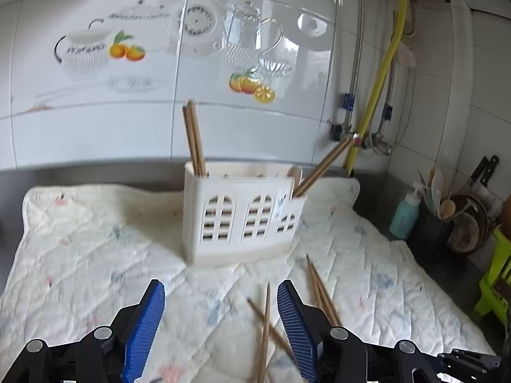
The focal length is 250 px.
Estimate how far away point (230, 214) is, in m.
0.335
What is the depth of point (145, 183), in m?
0.443
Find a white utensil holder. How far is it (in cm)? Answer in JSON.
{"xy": [241, 212], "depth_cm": 34.0}
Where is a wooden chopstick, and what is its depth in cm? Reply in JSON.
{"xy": [337, 151], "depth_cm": 28.4}
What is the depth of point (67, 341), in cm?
21.5
